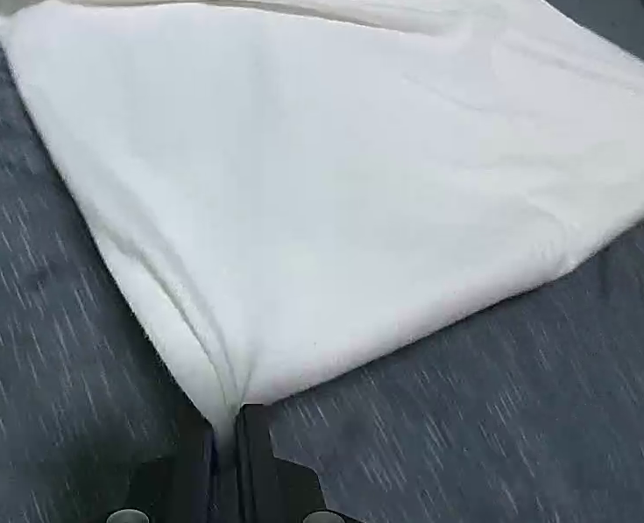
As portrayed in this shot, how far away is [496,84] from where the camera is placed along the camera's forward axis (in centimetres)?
29.9

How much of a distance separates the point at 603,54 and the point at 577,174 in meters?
0.180

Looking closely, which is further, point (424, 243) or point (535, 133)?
point (535, 133)

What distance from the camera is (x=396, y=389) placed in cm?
22.2

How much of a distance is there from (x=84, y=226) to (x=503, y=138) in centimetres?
21.4

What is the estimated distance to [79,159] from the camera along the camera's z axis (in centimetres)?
17.9

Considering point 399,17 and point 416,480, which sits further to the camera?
point 399,17

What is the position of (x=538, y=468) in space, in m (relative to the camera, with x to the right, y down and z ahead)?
(0.109, 0.098, 0.235)

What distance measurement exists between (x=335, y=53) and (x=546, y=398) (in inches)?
7.97

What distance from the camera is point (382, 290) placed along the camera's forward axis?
0.194m

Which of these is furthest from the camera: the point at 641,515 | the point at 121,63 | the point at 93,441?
the point at 641,515

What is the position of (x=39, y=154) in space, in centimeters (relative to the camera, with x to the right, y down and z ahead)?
(-12.2, -4.8, 20.9)

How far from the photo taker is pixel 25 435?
161mm

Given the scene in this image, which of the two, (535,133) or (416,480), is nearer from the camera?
(416,480)

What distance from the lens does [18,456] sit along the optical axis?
0.515 feet

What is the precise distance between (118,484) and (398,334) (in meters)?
0.113

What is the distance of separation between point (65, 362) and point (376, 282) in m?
0.118

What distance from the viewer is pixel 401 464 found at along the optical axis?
0.683 feet

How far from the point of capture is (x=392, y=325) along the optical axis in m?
0.190

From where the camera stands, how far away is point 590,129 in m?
0.323

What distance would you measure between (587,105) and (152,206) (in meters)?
0.308

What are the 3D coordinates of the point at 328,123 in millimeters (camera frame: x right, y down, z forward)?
(4, -60, 229)

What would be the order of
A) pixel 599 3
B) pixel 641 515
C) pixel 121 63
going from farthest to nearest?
pixel 599 3 → pixel 641 515 → pixel 121 63
